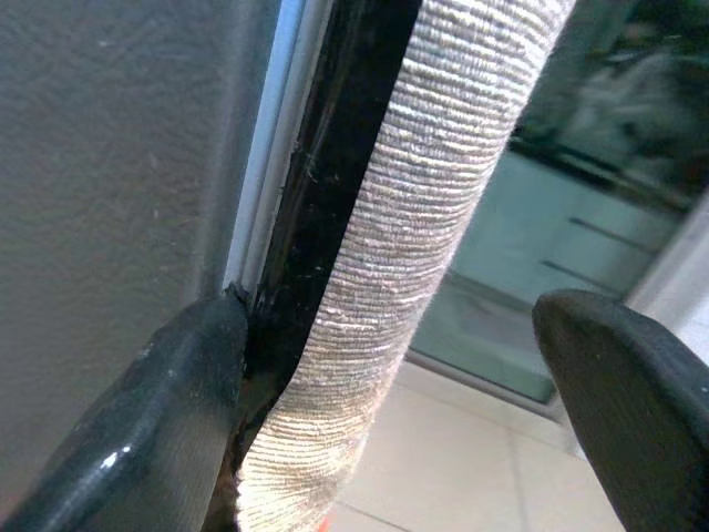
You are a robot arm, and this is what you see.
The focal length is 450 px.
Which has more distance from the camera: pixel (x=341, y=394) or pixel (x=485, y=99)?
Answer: pixel (x=341, y=394)
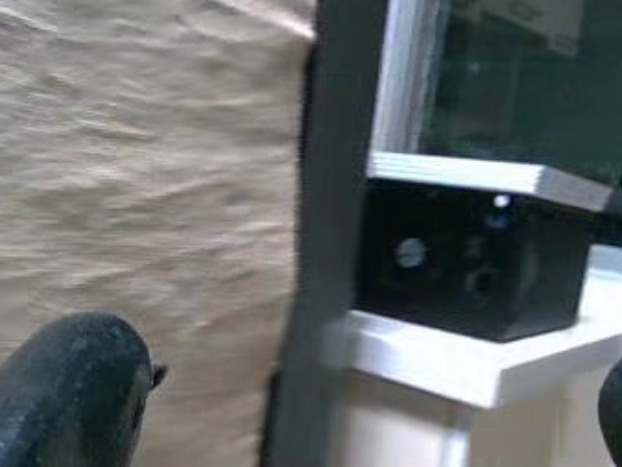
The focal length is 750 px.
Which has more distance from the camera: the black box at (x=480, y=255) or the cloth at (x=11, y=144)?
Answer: black box
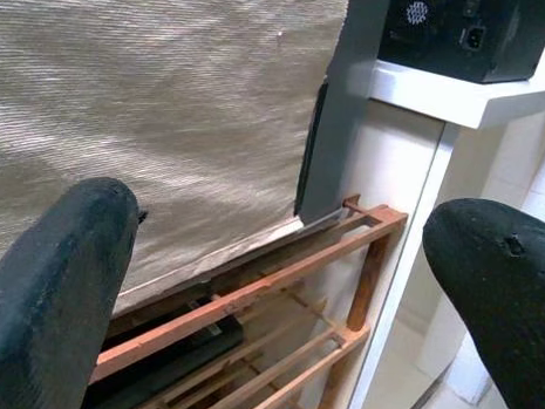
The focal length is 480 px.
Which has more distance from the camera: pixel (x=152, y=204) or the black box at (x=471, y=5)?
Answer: black box at (x=471, y=5)
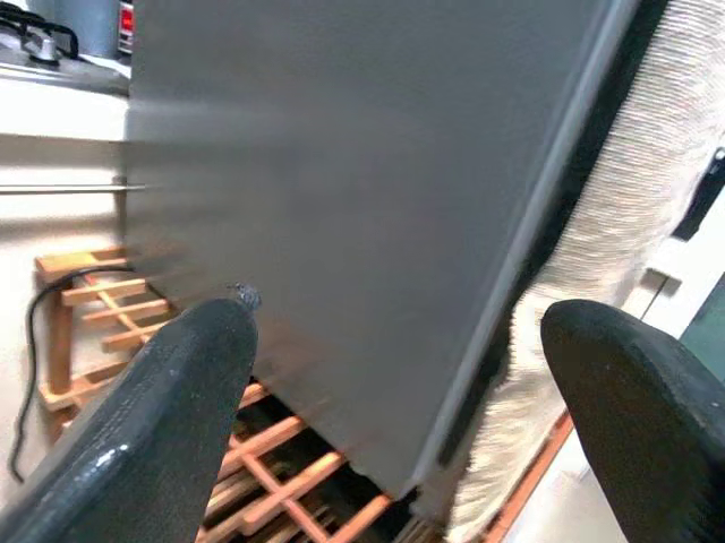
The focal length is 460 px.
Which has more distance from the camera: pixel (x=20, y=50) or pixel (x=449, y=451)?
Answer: pixel (x=20, y=50)
